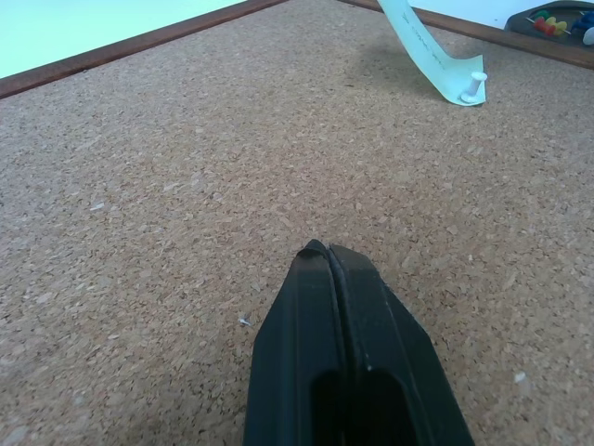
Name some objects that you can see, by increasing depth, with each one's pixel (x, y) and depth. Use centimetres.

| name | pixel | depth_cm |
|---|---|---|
| cork board | [156, 204] | 12.5 |
| white push pin | [478, 78] | 16.0 |
| light blue paper strip | [452, 77] | 18.0 |
| colorful push pin | [561, 27] | 22.4 |
| colorful push pin | [581, 26] | 22.6 |
| colorful push pin | [539, 23] | 22.8 |

